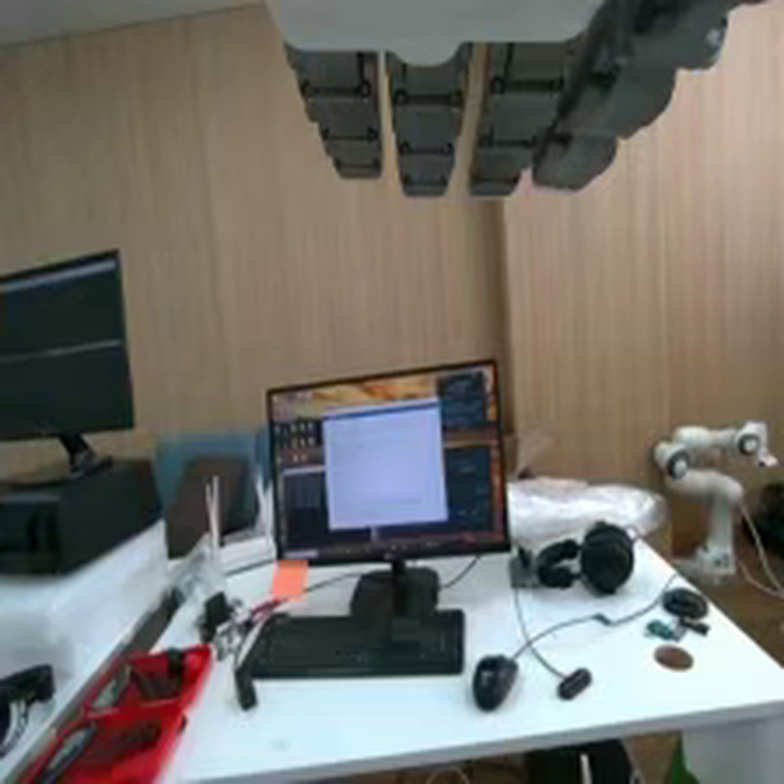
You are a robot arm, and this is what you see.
At full length, the monitor at (400, 467) measures close to 51.8 centimeters.
The z-distance from the camera to the monitor at (400, 467) is 107.4 centimeters.
